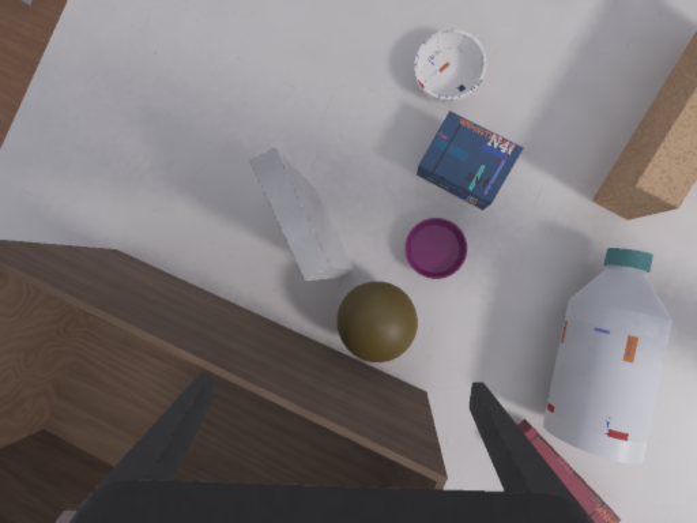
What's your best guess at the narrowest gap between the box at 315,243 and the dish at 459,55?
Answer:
Roughly 12.6 cm
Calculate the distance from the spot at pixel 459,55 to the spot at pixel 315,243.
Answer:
Roughly 24.1 cm
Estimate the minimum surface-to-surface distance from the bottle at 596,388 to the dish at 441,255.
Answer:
Roughly 8.6 cm
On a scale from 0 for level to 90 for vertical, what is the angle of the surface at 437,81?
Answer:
Roughly 0 deg
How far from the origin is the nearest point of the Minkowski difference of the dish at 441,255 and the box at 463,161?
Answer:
Roughly 2.4 cm
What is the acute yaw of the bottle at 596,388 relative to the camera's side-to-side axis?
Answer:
Roughly 78 deg
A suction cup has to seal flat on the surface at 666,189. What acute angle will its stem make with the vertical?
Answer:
Roughly 0 deg
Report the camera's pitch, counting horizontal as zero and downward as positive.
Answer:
Roughly 83 deg
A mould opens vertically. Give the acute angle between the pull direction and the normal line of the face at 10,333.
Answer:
Roughly 90 deg
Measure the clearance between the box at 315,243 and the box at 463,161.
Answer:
Roughly 8.8 cm
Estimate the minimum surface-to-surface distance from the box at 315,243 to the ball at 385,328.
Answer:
Roughly 1.5 cm
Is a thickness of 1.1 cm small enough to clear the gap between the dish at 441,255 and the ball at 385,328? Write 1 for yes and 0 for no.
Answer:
1
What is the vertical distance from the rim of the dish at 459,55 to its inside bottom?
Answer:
Roughly 1.8 cm
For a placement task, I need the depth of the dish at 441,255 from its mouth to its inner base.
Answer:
Roughly 1.0 cm
